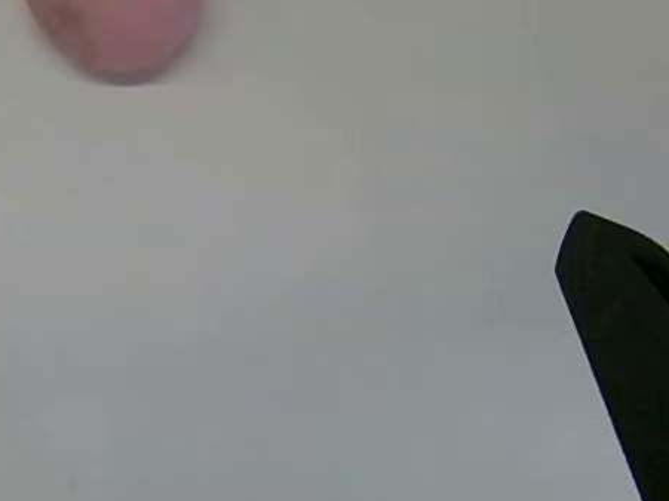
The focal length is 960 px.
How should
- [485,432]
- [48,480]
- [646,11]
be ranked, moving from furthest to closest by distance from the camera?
[646,11] > [485,432] > [48,480]

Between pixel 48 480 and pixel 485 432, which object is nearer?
pixel 48 480

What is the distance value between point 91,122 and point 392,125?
0.110 metres

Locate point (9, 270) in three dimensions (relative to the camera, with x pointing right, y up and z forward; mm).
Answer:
(-116, -7, 330)

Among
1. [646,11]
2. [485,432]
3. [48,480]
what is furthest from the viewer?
[646,11]

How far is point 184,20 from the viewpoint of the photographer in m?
0.334

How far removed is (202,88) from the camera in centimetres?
35.4

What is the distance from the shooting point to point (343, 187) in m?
0.358

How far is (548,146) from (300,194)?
0.091 meters

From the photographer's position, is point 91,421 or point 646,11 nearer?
point 91,421

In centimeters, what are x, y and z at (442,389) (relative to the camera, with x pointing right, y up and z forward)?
(3.5, -4.9, 35.2)

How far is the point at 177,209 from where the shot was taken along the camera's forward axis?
13.59 inches

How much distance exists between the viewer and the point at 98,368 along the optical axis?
33.0 centimetres

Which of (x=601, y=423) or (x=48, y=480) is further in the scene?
(x=601, y=423)

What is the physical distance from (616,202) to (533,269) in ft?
0.128

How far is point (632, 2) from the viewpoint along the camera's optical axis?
39.1cm

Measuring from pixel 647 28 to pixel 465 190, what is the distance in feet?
0.301

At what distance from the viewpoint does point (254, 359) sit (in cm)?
34.1

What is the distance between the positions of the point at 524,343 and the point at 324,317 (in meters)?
0.070

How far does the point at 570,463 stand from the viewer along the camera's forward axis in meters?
0.356

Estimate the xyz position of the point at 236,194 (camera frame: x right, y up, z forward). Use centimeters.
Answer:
(-3.7, 2.0, 35.0)

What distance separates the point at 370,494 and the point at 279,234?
9.6 centimetres

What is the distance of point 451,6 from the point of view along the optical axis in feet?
1.239
